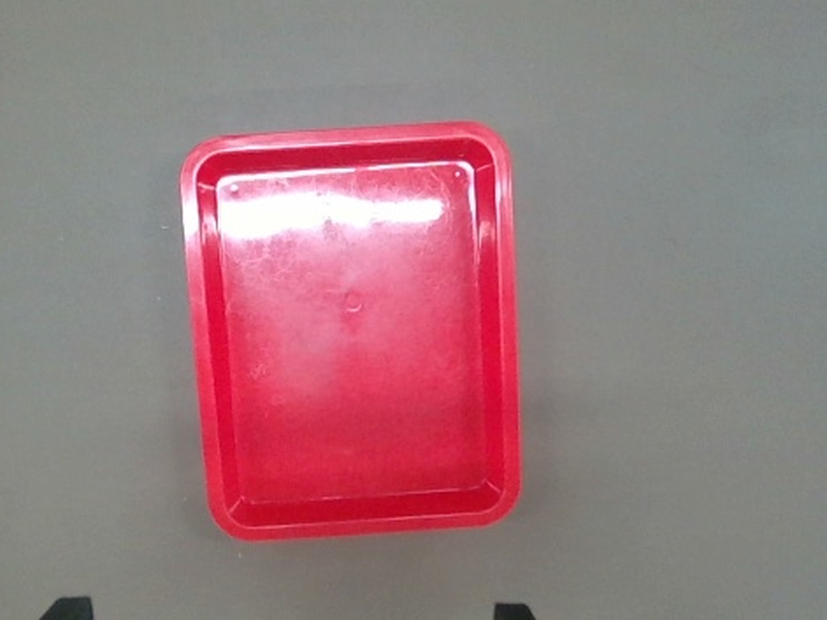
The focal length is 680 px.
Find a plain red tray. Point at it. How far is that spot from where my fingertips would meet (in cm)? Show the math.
Where the fingertips would meet: at (300, 617), depth ~ 16.4 cm
Plain red tray: at (350, 252), depth ~ 57.6 cm
Ahead = object depth - fingertip depth = 57.6 - 16.4 = 41.2 cm
Right of the fingertips ~ 1.5 cm
Down from the fingertips ~ -15.9 cm
Total distance = sqrt(ahead**2 + right**2 + down**2) = sqrt(41.2**2 + 1.5**2 + (-15.9)**2) = 44.2 cm
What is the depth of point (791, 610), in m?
0.621
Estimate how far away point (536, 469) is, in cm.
60.2
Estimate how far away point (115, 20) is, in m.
0.551
